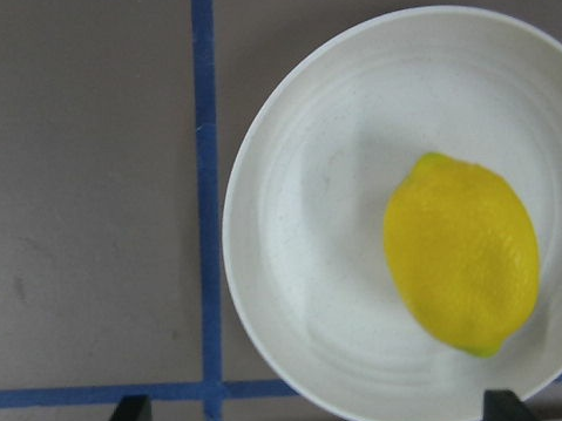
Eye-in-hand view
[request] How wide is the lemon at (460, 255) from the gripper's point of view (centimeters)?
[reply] Around 7.4 cm, I'd say.
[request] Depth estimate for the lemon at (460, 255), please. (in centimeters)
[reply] The depth is 21.8 cm.
